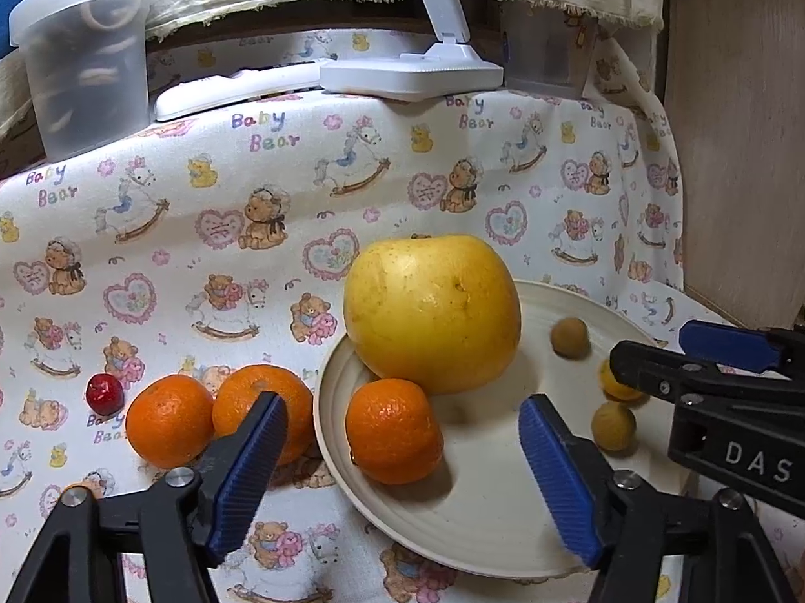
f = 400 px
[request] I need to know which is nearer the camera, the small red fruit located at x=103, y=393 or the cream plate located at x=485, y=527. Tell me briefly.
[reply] The cream plate is nearer the lens.
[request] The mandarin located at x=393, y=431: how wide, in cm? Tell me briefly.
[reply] roughly 3.6 centimeters
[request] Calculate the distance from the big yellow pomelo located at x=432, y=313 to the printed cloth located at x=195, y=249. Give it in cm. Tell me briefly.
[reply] About 14.5 centimeters apart.
